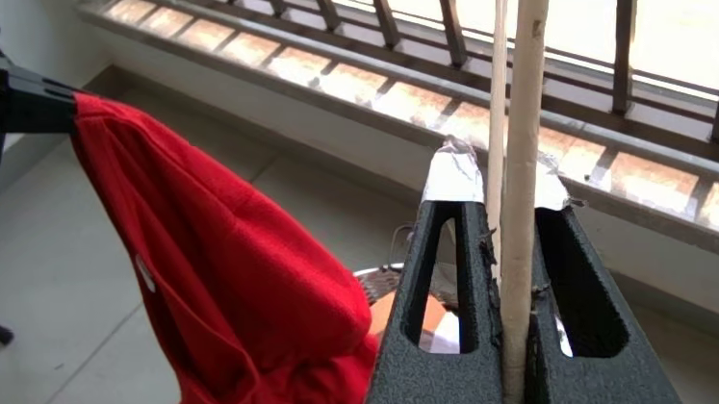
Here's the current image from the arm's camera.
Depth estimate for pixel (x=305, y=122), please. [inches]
Around 46.9 in.
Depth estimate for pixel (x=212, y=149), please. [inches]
Around 57.7 in.
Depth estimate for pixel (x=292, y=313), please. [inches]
Around 19.8 in.
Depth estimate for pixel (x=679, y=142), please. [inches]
Around 28.6 in.
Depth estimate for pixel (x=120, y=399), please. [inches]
Around 44.9 in.
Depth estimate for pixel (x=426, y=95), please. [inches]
Around 38.0 in.
